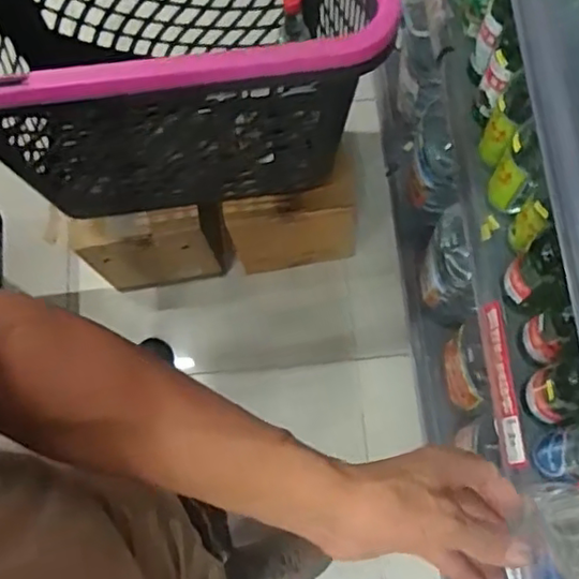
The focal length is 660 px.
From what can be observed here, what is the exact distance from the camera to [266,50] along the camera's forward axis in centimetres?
68.6

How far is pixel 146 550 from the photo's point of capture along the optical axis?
0.407 metres

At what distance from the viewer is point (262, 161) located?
105.1cm

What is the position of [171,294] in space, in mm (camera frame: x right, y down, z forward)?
(-250, 10, 1442)

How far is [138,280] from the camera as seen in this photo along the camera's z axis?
136.0cm

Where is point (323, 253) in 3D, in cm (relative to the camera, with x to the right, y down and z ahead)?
(7.3, -7.4, 136.4)

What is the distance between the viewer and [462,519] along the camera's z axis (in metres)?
0.370

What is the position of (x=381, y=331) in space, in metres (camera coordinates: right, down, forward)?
(0.192, 0.087, 1.353)

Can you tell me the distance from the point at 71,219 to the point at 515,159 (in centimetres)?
76.1

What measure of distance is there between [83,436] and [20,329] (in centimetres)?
6.7

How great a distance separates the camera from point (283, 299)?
142.0 cm

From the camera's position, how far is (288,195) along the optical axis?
117.3 centimetres

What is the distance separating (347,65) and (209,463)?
0.491 m

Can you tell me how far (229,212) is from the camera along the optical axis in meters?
1.182

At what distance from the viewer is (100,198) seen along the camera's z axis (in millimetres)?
1077
